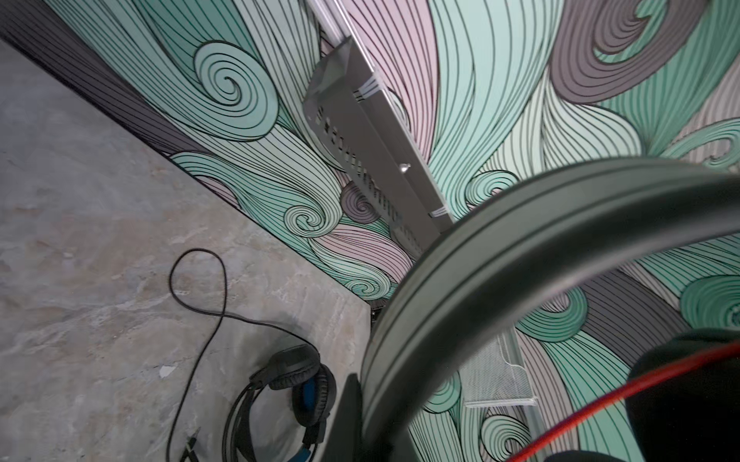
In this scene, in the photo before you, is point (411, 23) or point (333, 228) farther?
point (333, 228)

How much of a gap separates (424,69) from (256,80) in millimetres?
260

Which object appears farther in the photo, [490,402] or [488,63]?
[490,402]

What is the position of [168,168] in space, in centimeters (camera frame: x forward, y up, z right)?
(47.5, 11.9, -35.9)

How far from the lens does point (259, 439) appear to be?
0.464 m

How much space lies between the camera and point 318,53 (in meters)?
0.380

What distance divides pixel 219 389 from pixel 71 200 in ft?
1.100

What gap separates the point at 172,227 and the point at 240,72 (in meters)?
0.268

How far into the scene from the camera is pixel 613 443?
520 mm

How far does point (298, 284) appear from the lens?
2.181 ft

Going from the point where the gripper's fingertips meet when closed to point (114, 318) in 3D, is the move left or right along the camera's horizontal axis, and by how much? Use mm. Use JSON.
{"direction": "left", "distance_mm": 338}

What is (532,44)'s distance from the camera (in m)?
0.359

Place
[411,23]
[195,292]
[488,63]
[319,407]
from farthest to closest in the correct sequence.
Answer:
[319,407], [195,292], [488,63], [411,23]

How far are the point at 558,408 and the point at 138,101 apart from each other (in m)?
1.013

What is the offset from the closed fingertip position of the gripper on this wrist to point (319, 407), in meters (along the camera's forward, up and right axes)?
(0.397, -0.249, -0.085)

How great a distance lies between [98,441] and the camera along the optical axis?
305 millimetres

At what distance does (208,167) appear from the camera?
0.523m

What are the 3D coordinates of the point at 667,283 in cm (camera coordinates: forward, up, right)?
(59.3, -9.8, 69.5)

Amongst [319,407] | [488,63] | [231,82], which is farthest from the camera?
[319,407]

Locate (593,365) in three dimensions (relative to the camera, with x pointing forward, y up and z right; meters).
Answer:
(0.593, -0.274, 0.526)

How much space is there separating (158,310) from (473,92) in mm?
581

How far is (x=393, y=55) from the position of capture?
0.375m

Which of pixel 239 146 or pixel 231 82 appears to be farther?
pixel 239 146

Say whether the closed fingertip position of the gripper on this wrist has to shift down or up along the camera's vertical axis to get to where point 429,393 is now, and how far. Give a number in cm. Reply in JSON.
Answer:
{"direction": "up", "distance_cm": 2.0}

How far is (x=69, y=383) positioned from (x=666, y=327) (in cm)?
103.0

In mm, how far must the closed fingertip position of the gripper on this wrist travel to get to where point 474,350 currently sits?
55

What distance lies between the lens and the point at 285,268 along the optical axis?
25.30 inches
